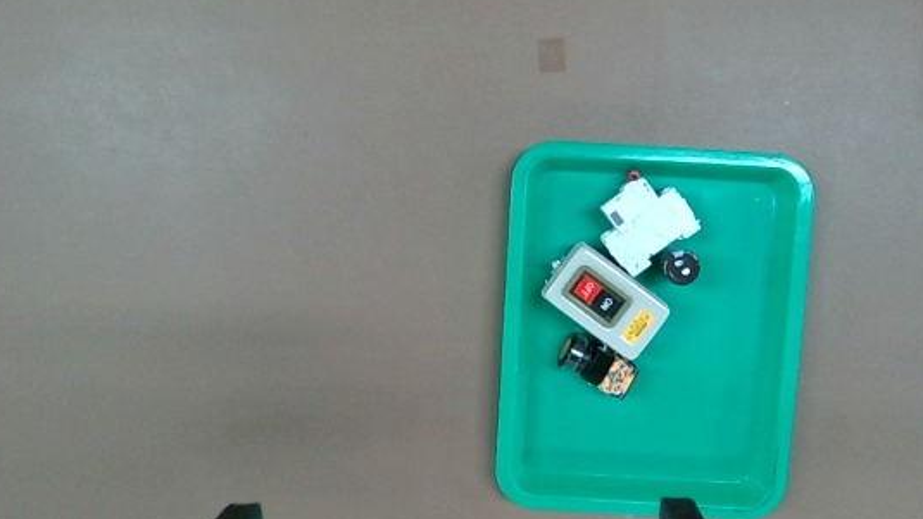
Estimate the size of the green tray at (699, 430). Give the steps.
True size: about 33.3 cm
Edges: (642, 515), (665, 148)
Size in pixels = sqrt((665 - 642)^2 + (515 - 148)^2) = 368 px
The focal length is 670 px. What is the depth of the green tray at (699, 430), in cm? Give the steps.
Depth = focal length * true size / size in pixels = 670 * 33.3 / 368 = 60.6 cm
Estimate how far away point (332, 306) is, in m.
0.624
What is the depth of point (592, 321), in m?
0.564
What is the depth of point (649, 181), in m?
0.603
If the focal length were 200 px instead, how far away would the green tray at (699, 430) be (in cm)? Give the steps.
Depth = focal length * true size / size in pixels = 200 * 33.3 / 368 = 18.1 cm
